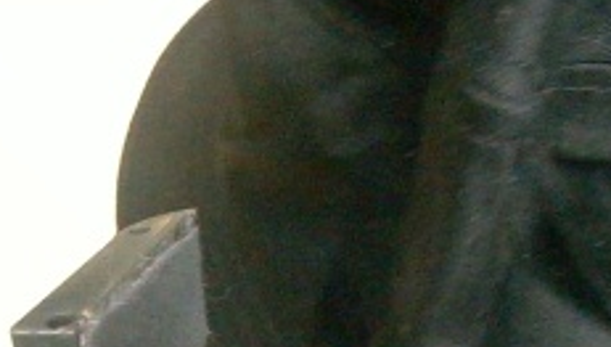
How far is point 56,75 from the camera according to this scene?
14.78 inches

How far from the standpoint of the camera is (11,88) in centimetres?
37.4

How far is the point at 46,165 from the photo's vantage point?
0.351 m

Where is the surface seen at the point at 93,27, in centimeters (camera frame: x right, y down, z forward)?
(-13.1, -9.0, 38.8)

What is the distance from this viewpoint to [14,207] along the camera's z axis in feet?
1.127

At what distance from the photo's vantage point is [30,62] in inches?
15.01

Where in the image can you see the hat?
(474,176)

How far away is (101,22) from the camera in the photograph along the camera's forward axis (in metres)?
0.390

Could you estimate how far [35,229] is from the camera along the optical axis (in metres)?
0.336

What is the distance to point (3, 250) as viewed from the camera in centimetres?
33.4
